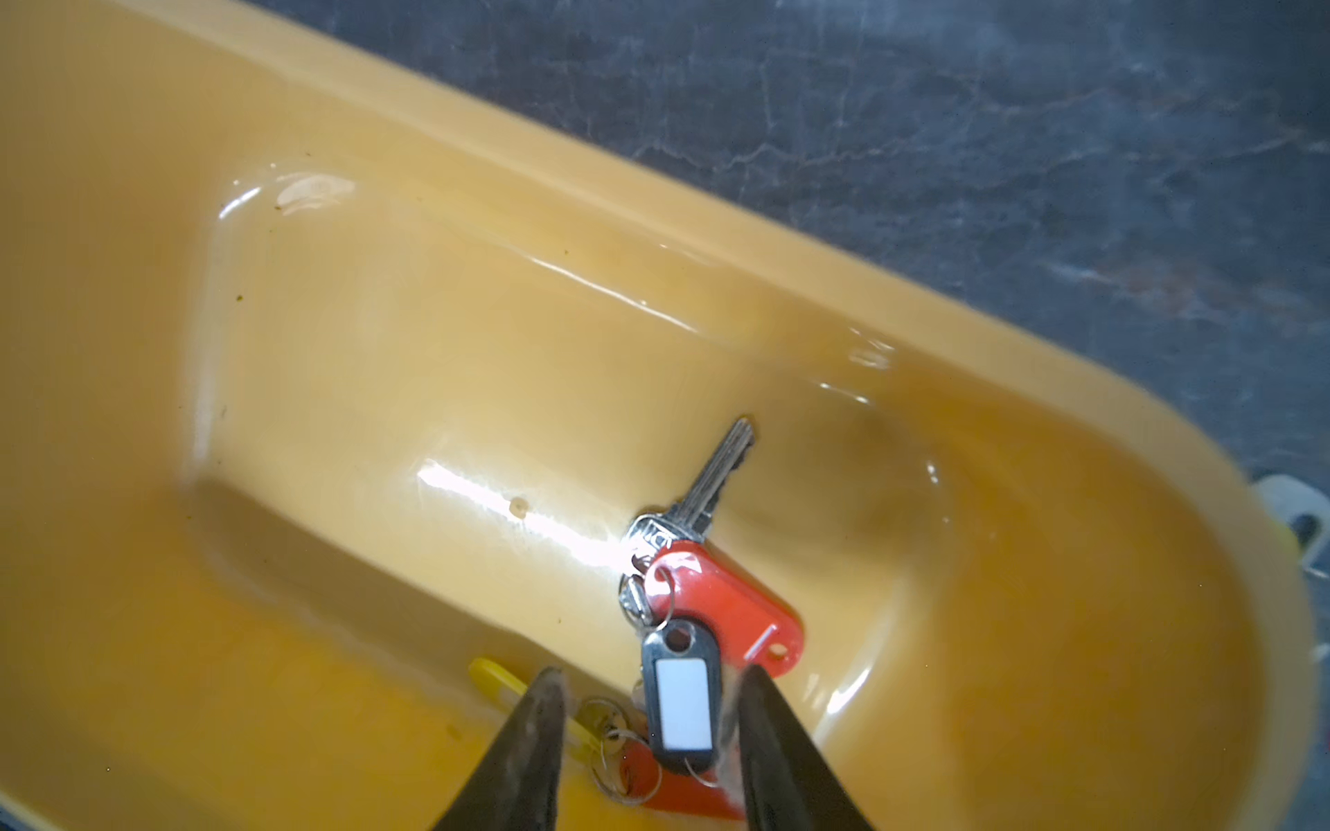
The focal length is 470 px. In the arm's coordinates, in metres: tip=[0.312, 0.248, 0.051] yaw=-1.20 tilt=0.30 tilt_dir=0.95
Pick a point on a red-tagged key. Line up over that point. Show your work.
Red-tagged key: pixel (759, 633)
Going straight down, the gripper lands at: (677, 580)
Offset right in the picture ≈ 0.024 m
Offset up in the picture ≈ -0.013 m
Picture right, in the arm's axes = (cos(yaw), sin(yaw)) = (cos(-1.20), sin(-1.20)) = (0.362, -0.932)
Picture up, in the arm's axes = (-sin(yaw), cos(yaw)) = (0.932, 0.362)
Move = offset right * picture right + offset up * picture up = 0.024 * (0.362, -0.932) + (-0.013) * (0.932, 0.362) = (-0.003, -0.027) m
New position = tip + move = (0.312, 0.248) + (-0.003, -0.027) = (0.309, 0.221) m
Length of the move = sqrt((-0.003)^2 + (-0.027)^2) = 0.027 m
Lined up already (within 0.02 m)? 0.027 >= 0.02, so no
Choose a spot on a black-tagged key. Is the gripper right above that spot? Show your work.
Black-tagged key: pixel (681, 653)
Going straight down, the gripper lands at: (677, 580)
Offset right in the picture ≈ 0.002 m
Offset up in the picture ≈ -0.019 m
Picture right, in the arm's axes = (cos(yaw), sin(yaw)) = (cos(-1.20), sin(-1.20)) = (0.362, -0.932)
Picture up, in the arm's axes = (-sin(yaw), cos(yaw)) = (0.932, 0.362)
Move = offset right * picture right + offset up * picture up = 0.002 * (0.362, -0.932) + (-0.019) * (0.932, 0.362) = (-0.017, -0.009) m
New position = tip + move = (0.312, 0.248) + (-0.017, -0.009) = (0.295, 0.239) m
Length of the move = sqrt((-0.017)^2 + (-0.009)^2) = 0.019 m
Lined up (within 0.02 m)? 0.019 < 0.02, so yes
